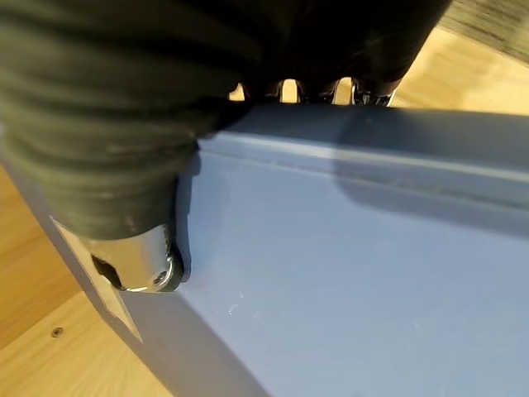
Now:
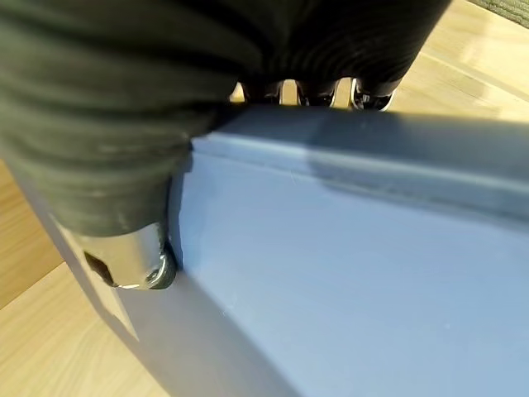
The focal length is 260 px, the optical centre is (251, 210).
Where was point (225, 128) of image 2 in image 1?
on the gripper
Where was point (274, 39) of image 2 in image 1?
on the gripper
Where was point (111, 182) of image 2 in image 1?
moved
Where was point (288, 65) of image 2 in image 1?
on the gripper
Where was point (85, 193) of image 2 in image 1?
moved
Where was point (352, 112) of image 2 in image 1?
on the gripper
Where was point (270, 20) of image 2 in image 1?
on the gripper
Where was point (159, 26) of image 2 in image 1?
on the gripper
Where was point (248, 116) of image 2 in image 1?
on the gripper
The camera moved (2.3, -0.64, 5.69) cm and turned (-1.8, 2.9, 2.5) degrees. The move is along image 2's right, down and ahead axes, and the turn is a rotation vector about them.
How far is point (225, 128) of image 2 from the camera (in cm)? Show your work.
Match in image 1: it moves with the camera, so can't triangulate
Estimated depth ≈ 7.4 cm
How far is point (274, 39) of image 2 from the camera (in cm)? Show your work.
Match in image 1: it moves with the camera, so can't triangulate
Estimated depth ≈ 6.7 cm
